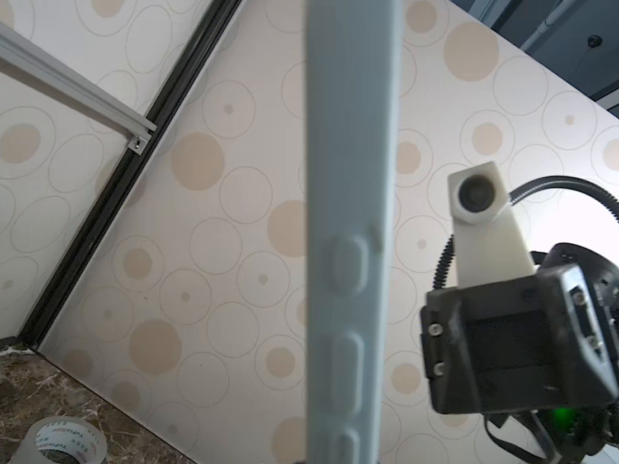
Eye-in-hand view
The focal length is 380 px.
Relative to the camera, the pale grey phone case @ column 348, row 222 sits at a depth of 46 millimetres.
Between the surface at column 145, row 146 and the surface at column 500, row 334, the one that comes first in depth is the surface at column 500, row 334.
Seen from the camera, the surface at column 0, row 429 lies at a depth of 512 millimetres.
